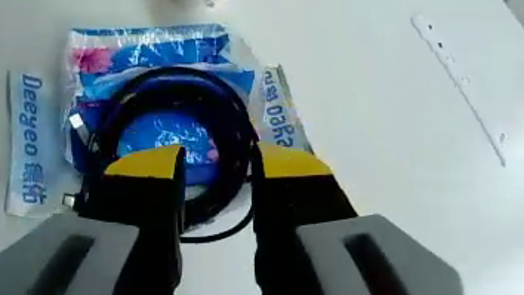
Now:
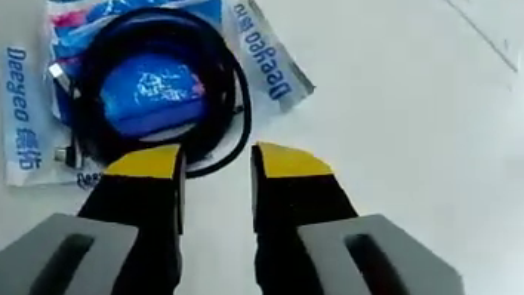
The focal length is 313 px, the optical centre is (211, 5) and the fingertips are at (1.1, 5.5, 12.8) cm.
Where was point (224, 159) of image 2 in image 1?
[230, 229]
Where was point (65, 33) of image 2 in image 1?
[90, 80]
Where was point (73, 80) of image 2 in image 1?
[92, 133]
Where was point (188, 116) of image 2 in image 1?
[200, 179]
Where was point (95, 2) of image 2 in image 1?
[122, 42]
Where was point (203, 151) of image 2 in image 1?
[211, 212]
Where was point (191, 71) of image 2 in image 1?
[209, 136]
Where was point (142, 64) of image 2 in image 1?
[163, 121]
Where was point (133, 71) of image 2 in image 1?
[153, 127]
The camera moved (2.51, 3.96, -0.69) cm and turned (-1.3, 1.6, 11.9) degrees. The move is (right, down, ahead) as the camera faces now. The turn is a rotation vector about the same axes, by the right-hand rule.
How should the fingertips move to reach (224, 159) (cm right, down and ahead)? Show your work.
Same point in image 1: (230, 229)
Lens distortion: too large to triangulate
Depth by eye ≈ 16.0 cm
Right of the camera ≈ 0.7 cm
Down from the camera ≈ 8.6 cm
From the fingertips = (right, down, depth) - fingertips = (0.7, 8.6, 16.0) - (1.1, 5.5, 12.8) = (-0.4, 3.1, 3.2) cm
Is that point where the fingertips would close? no
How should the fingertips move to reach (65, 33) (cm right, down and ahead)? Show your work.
Same point in image 1: (90, 80)
Lens distortion: too large to triangulate
Depth by eye ≈ 18.7 cm
Right of the camera ≈ -9.5 cm
Down from the camera ≈ 1.8 cm
From the fingertips = (right, down, depth) - fingertips = (-9.5, 1.8, 18.7) - (1.1, 5.5, 12.8) = (-10.6, -3.7, 5.9) cm
Is that point where the fingertips would close? no
